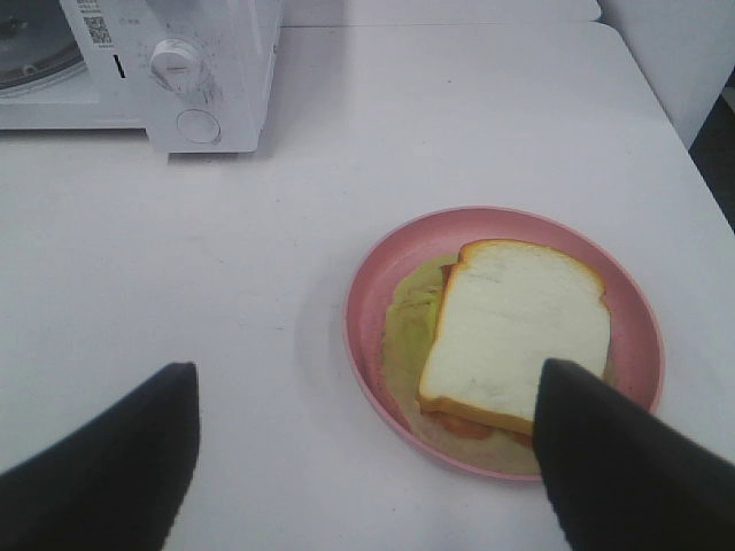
> How far does the plate at pixel <379, 276> lie from the point of view of this shot?
A. 43 cm
B. 22 cm
A
> Who's farther from the camera here, the point at <505, 164> or the sandwich at pixel <517, 328>?
A. the point at <505, 164>
B. the sandwich at pixel <517, 328>
A
> Give the depth of the point at <380, 185> relative to the camera.
A. 12 cm
B. 105 cm
C. 25 cm
D. 51 cm
D
> For this image, is the point at <111, 258> less than 20 cm away from the camera?
A. No
B. Yes
A
> Depth-wise, which is further back, the point at <727, 48> or the point at <138, 38>?
A. the point at <138, 38>
B. the point at <727, 48>
B
> What is the distance between the point at <138, 38> and the plate at pixel <379, 276>, measured point to point?
A. 12 cm
B. 25 cm
C. 18 cm
D. 36 cm
B
> Give the depth of the point at <53, 111> relative to the camera.
A. 50 cm
B. 24 cm
C. 12 cm
D. 104 cm
A
> Along the viewing direction, how far away is the point at <659, 237>?
A. 47 cm
B. 27 cm
C. 82 cm
D. 16 cm
A
